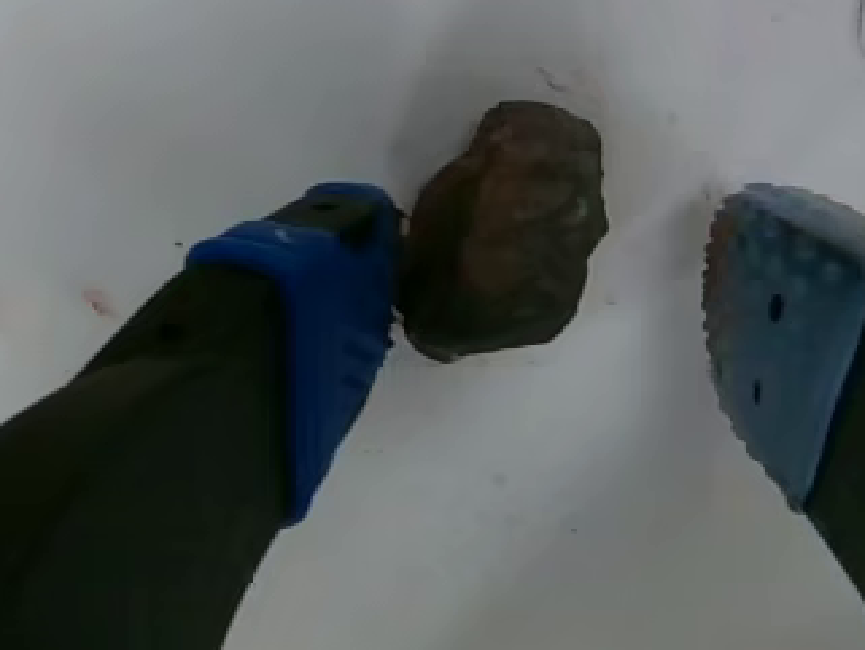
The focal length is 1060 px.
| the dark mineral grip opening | 19 millimeters |
